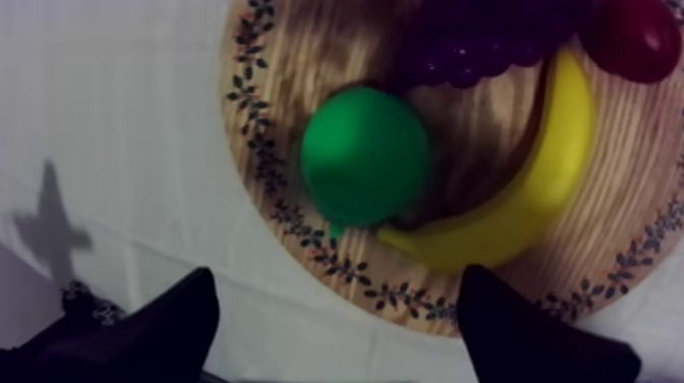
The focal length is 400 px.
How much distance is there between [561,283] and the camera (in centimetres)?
21.2

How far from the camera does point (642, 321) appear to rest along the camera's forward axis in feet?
0.68

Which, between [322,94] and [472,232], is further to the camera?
[322,94]

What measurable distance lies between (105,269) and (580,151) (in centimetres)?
42.3

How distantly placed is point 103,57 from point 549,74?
0.34m

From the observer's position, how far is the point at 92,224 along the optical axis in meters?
0.34

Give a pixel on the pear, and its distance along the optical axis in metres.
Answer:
(366, 155), 0.180 metres

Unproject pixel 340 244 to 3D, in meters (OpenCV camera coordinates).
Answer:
(-0.008, 0.032, 0.247)

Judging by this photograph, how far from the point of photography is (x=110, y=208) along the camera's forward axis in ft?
1.05

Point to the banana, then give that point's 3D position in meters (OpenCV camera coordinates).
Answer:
(530,195), at (0.086, 0.001, 0.178)

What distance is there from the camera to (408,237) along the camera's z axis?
8.76 inches

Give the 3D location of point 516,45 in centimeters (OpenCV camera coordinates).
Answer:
(7.1, -6.5, 15.4)

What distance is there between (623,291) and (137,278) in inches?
15.67

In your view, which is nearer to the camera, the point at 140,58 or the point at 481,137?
the point at 481,137

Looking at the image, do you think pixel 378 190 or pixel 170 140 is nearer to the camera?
pixel 378 190

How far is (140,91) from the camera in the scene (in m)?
0.27

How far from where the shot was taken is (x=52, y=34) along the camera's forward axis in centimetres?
29.3

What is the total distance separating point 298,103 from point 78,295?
34.8cm

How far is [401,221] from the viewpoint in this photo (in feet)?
0.78

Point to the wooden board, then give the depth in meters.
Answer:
[305,61], 0.227 meters
